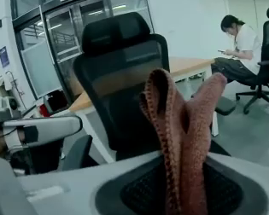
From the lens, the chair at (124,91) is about 68.6 cm away.
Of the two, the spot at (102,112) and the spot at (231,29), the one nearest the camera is the spot at (102,112).
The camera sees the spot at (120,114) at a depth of 70.1 cm.
